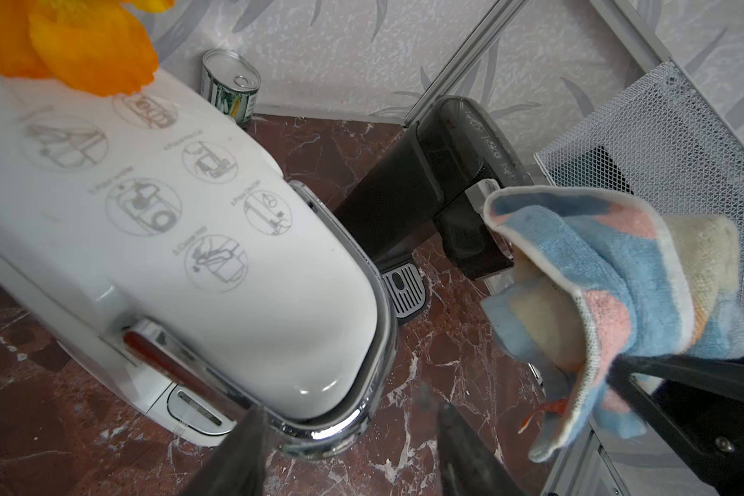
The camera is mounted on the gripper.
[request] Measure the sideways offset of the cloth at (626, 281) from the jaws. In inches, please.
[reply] right: 5.6
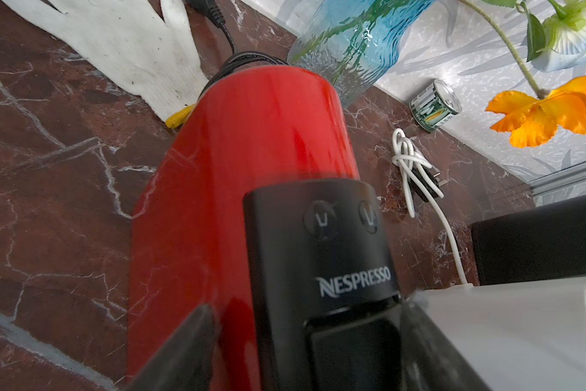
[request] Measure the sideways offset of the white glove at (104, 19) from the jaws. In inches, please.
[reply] left: 8.2
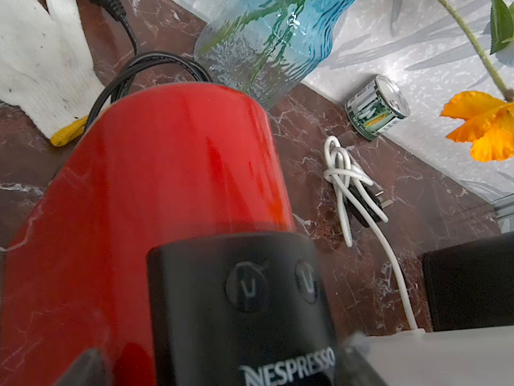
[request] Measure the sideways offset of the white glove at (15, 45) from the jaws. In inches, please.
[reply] left: 6.8
